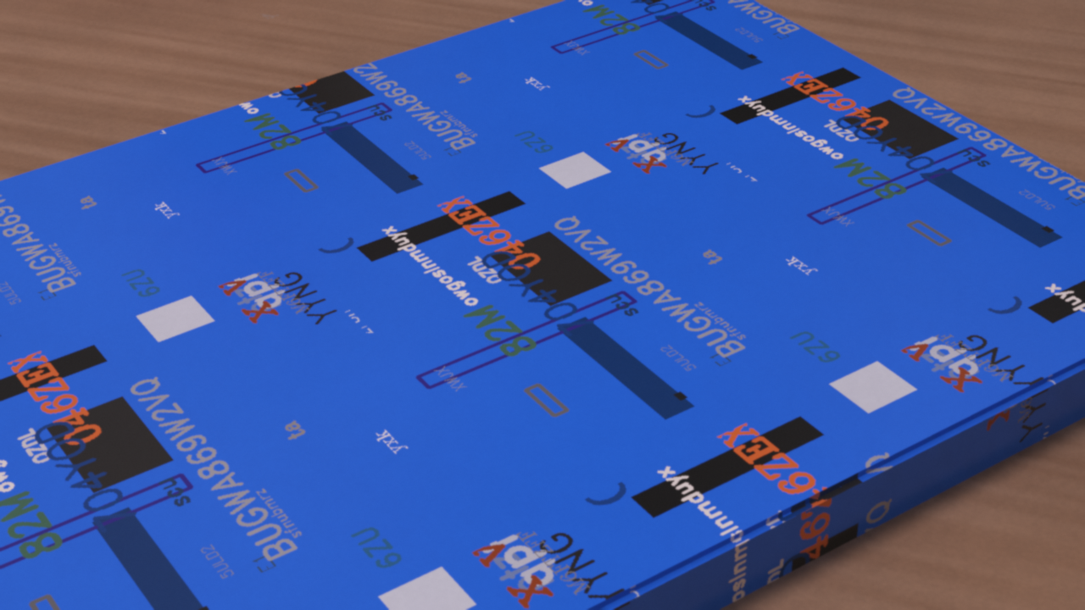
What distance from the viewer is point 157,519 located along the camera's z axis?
23.7 cm

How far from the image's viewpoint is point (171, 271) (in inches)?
11.22

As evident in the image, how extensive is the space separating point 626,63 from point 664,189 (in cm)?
4.5

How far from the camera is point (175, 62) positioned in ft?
1.203

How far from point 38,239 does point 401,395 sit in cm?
7.5

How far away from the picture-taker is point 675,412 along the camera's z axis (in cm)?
25.3

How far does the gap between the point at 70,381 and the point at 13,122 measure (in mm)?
103

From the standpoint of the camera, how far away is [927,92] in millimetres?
349

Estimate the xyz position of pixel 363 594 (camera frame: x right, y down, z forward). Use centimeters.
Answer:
(-2.2, 3.6, 22.5)

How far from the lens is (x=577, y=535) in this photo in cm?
23.3

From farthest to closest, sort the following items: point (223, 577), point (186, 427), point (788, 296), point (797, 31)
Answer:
1. point (797, 31)
2. point (788, 296)
3. point (186, 427)
4. point (223, 577)

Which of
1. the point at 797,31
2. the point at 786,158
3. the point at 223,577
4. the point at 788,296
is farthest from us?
the point at 797,31

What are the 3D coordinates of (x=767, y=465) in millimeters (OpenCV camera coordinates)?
(30, 22, 244)

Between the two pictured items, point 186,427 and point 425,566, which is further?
point 186,427

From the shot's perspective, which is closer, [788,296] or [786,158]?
[788,296]

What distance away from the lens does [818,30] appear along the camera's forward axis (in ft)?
1.219

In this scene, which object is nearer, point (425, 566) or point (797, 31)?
point (425, 566)

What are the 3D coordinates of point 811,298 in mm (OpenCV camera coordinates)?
(41, -1, 275)

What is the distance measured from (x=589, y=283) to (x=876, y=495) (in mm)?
59

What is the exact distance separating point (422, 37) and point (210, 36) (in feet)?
0.145

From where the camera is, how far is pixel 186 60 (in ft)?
1.204

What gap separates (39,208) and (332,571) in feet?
0.343

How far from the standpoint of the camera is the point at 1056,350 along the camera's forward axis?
26.3 centimetres
